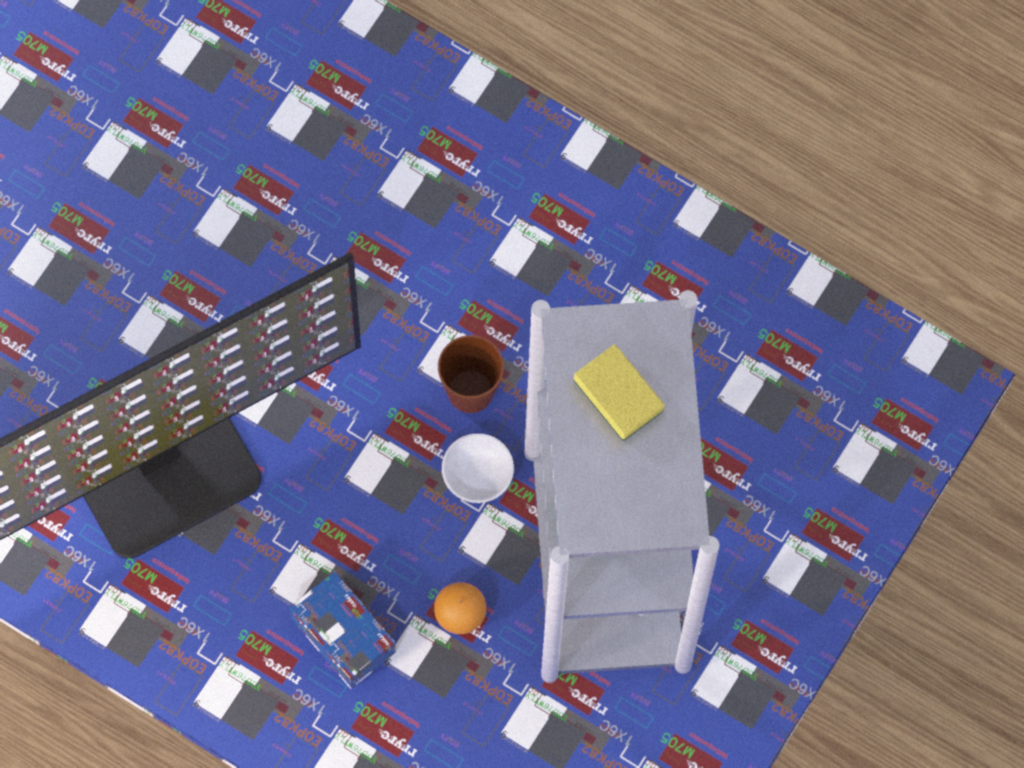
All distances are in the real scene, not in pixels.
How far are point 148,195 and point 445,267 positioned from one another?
415mm

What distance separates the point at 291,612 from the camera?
5325 millimetres

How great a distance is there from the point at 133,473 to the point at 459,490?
43.2cm

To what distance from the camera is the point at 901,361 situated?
17.980ft

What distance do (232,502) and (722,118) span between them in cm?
143.5

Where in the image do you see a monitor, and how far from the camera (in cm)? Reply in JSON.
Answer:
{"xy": [177, 420], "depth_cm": 523.5}

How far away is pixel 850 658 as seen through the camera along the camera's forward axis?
6.26 metres

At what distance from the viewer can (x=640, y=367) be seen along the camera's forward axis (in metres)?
4.82

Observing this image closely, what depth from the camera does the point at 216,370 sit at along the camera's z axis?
5.13 metres

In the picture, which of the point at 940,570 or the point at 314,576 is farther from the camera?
the point at 940,570

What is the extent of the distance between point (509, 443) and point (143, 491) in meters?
0.49

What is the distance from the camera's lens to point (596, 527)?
4767 mm

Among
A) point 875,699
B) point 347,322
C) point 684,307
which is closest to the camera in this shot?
point 684,307

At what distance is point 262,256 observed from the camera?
18.091 ft

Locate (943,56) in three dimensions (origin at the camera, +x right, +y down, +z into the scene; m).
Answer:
(0.691, -0.524, 6.547)

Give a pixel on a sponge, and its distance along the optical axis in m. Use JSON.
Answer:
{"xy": [619, 392], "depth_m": 4.789}

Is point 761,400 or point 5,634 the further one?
point 5,634

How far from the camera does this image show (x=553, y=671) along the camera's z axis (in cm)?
528.8

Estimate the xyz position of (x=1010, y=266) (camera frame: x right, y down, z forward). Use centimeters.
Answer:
(78.6, -18.5, 644.4)
